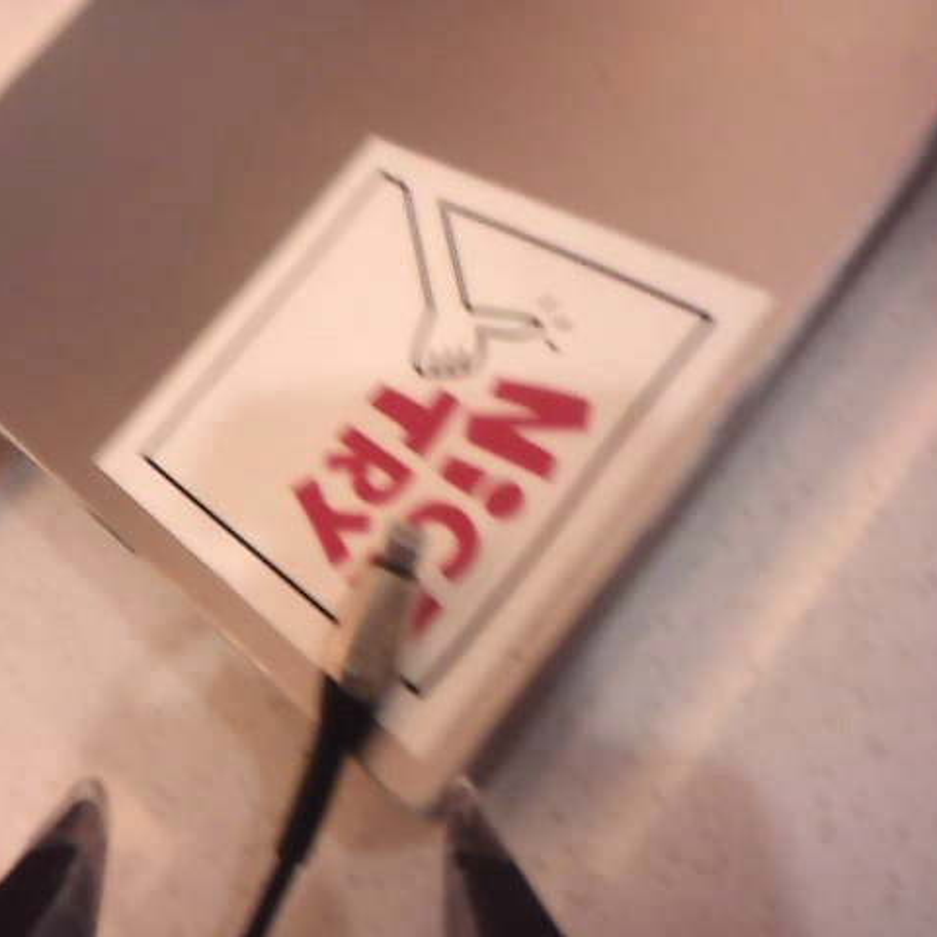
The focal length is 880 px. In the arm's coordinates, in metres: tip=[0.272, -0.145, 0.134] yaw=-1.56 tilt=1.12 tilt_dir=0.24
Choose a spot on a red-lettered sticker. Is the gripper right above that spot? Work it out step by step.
Red-lettered sticker: pixel (446, 440)
Where the gripper would land: (447, 897)
Error right in the picture ≈ 0.012 m
Error up in the picture ≈ 0.067 m
Picture right, in the arm's axes = (cos(yaw), sin(yaw)) = (cos(-1.56), sin(-1.56)) = (0.011, -1.000)
Picture up, in the arm's axes = (-sin(yaw), cos(yaw)) = (1.000, 0.011)
Move = error right · picture right + error up · picture up = 0.012 · (0.011, -1.000) + 0.067 · (1.000, 0.011) = (0.067, -0.011) m
Target = tip + move = (0.272, -0.145) + (0.067, -0.011) = (0.339, -0.156) m
Length of the move = √(0.067² + (-0.011)²) = 0.068 m
Lined up (within 0.02 m)? 0.068 ≥ 0.02, so no
